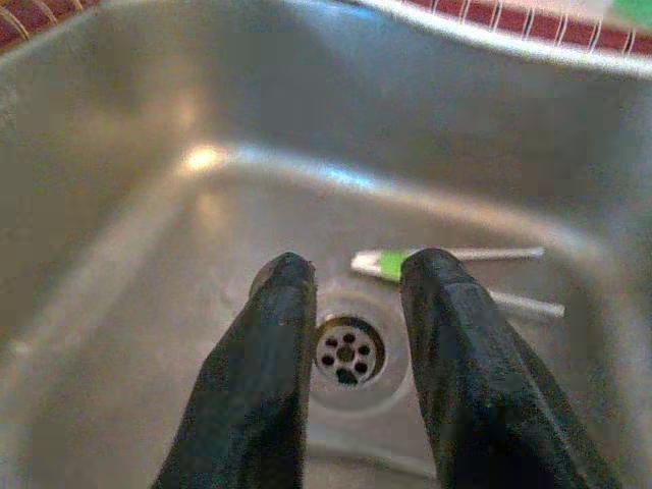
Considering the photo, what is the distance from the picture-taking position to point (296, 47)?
0.910 ft

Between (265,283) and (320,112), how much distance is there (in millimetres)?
247

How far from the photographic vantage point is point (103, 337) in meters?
0.255

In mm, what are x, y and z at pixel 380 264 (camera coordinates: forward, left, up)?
(311, -41, -19)

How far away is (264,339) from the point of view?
66mm

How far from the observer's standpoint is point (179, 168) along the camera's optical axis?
32.6cm

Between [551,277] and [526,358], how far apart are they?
287 millimetres

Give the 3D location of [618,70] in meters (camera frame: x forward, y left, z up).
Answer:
(0.234, -0.167, 0.096)

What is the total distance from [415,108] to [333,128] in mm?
65

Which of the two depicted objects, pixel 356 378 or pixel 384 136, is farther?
pixel 384 136

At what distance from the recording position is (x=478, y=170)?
306 mm

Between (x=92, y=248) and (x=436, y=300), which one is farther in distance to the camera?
(x=92, y=248)

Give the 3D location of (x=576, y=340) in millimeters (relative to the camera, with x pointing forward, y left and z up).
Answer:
(286, -174, -71)

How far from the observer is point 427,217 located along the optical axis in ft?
1.097

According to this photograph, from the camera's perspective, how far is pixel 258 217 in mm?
332

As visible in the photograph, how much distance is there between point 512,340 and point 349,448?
0.208 meters

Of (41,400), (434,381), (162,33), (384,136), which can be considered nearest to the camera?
(434,381)

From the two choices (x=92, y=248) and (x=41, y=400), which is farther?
(x=92, y=248)

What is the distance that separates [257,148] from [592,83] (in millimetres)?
236

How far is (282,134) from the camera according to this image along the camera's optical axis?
0.332m

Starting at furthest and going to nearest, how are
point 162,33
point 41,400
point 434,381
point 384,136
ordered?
point 384,136 → point 162,33 → point 41,400 → point 434,381

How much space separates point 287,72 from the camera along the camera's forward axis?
0.958 feet

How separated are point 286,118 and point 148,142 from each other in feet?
0.339
